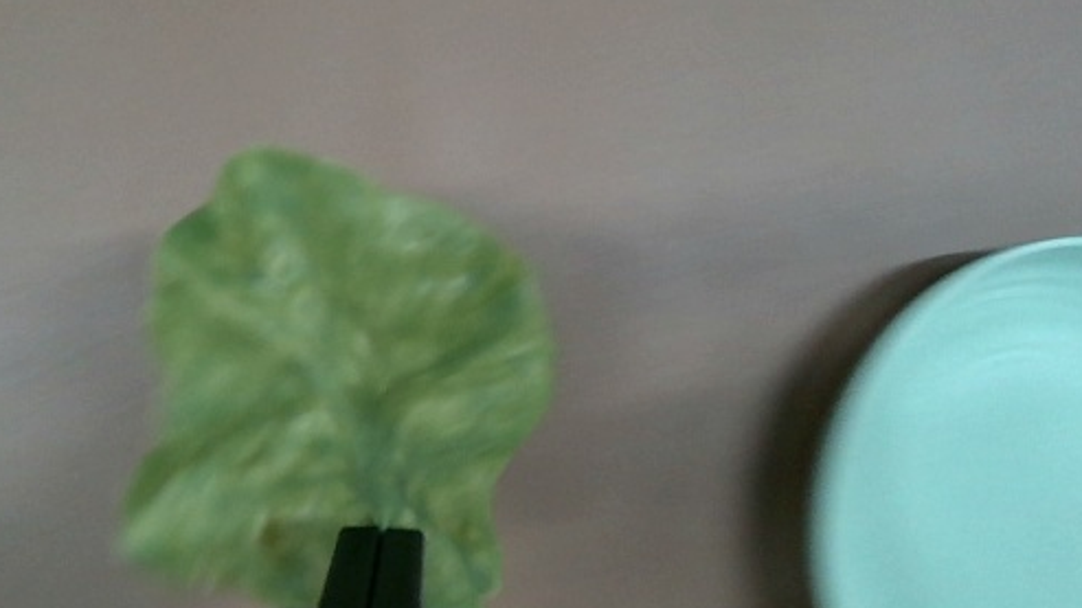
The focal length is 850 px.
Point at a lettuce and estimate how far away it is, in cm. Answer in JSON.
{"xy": [354, 343], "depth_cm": 16.1}
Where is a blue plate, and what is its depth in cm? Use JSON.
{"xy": [968, 497], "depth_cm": 29.3}
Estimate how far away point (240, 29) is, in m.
0.277
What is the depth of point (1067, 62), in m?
0.317
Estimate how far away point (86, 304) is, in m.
0.267
